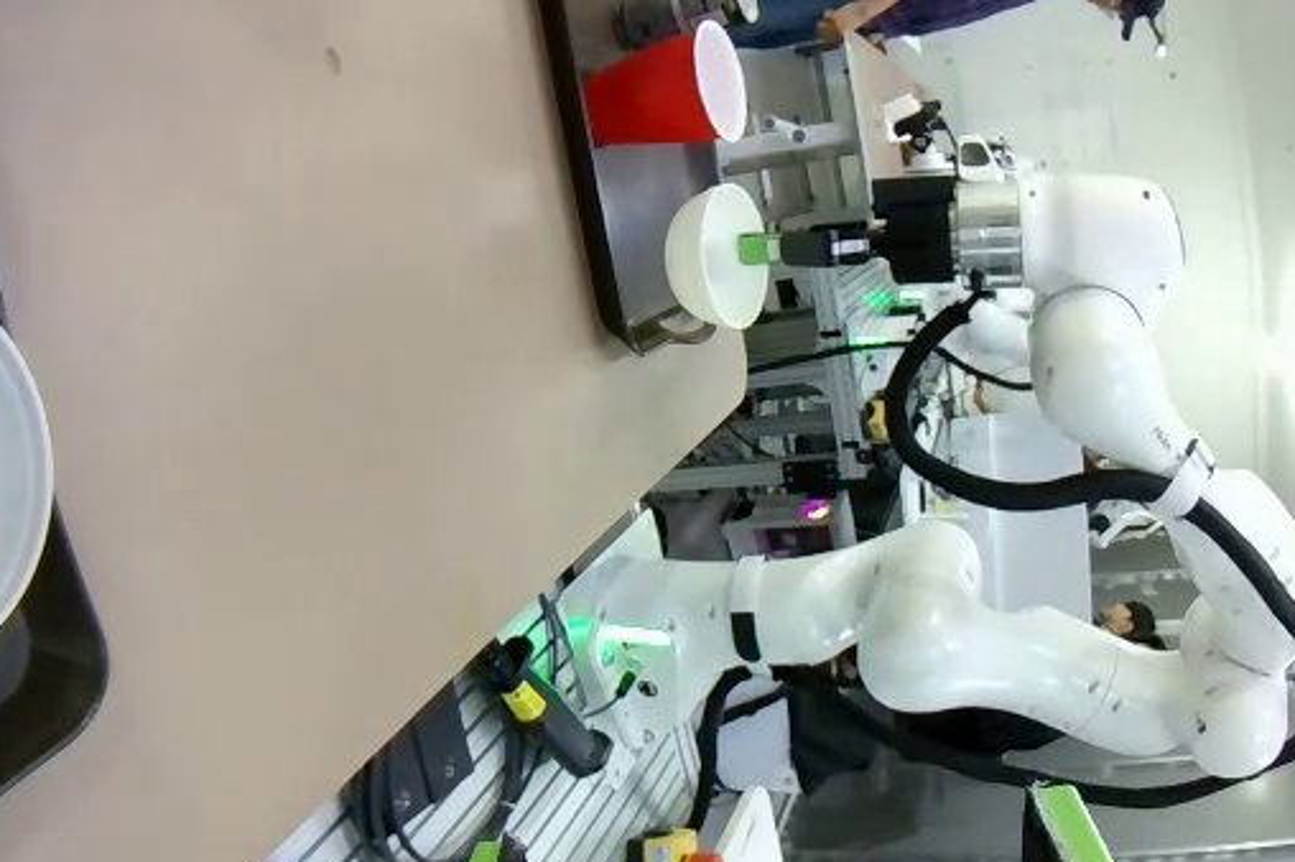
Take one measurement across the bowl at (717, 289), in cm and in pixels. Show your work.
Actual size ≈ 11.2 cm
Opposite edges: (717, 187), (717, 325)
Size in the image = 325 - 187 = 138 px
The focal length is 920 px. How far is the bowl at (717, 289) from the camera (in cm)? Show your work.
Depth = focal length × actual size / size in the image = 920 × 11.2 / 138 = 74.7 cm
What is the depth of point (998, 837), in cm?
289.7
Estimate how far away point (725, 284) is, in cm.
72.6
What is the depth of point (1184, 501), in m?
0.64
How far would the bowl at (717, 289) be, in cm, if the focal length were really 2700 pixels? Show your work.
Depth = focal length × actual size / size in the image = 2700 × 11.2 / 138 = 219.1 cm
